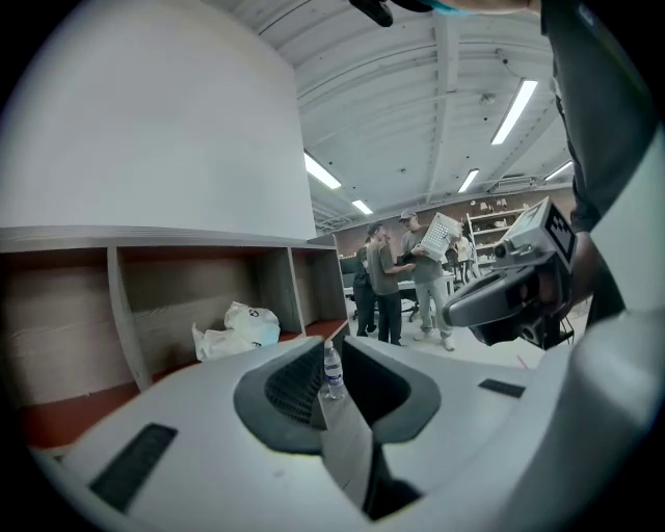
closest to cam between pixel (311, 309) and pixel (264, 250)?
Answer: pixel (264, 250)
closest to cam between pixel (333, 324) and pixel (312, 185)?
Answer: pixel (333, 324)
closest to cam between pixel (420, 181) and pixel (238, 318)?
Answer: pixel (238, 318)
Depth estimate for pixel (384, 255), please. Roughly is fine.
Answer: approx. 1694 mm
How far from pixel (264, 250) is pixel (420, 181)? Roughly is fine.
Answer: approx. 4275 mm
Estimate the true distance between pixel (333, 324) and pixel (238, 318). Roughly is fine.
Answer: approx. 351 mm
